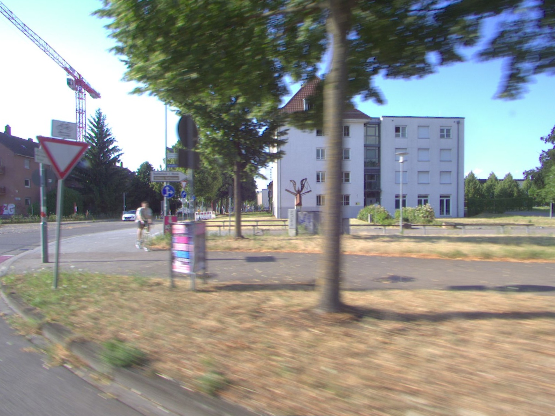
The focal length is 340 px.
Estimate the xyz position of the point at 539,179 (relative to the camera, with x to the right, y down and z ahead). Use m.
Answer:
(49.74, -5.23, 62.05)

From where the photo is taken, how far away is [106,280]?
705 centimetres

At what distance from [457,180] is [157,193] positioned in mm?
58354

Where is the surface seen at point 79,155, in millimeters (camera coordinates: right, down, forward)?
(-3724, -956, 6668)

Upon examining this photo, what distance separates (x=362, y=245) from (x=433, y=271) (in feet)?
11.4

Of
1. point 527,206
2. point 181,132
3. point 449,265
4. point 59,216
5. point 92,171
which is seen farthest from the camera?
point 92,171

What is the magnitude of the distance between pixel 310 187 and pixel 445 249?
3145 cm

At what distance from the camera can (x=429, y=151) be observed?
136 ft

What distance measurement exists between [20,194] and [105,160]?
46.9 ft

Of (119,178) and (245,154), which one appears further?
(119,178)

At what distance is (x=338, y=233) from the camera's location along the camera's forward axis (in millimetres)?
4425

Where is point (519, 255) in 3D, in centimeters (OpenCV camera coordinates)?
(641, 121, 867)

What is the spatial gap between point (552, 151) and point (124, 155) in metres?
76.9

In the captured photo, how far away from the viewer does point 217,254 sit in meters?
11.0

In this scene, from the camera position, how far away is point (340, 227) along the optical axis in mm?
4443

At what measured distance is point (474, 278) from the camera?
21.9 feet

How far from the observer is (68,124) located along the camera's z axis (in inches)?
260

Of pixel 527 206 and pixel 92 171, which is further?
pixel 92 171

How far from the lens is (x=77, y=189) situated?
189ft

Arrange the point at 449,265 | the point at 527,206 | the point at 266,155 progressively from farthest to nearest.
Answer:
1. the point at 527,206
2. the point at 266,155
3. the point at 449,265

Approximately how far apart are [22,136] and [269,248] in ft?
204

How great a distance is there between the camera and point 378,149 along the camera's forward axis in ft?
138

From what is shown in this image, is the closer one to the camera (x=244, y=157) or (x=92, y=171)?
(x=244, y=157)
